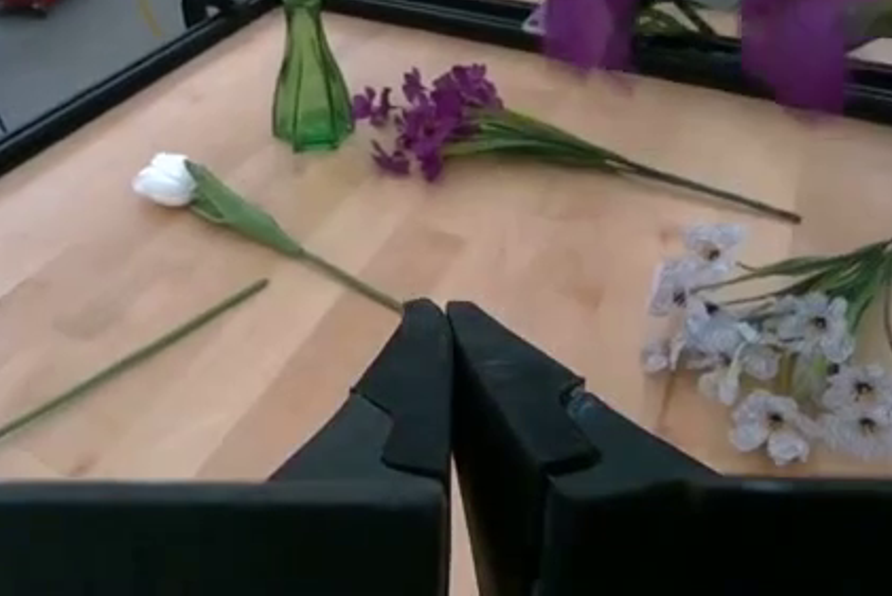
(1) How big is the sideways gap from the hand to the stem at (x=314, y=259), and which way? (in centimetres)
Solution: Left by 5.0 cm
(2) How far should the end effector advance along its axis to be level with the stem at (x=314, y=259)? (in centimetres)
Solution: About 31.4 cm
(3) Range to the green vase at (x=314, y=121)? (in centimetres)
Solution: About 53.8 cm
(4) how much do we shift the wrist sideways to center the fingers on the green vase
(in centimetres)
Solution: Left by 5.9 cm
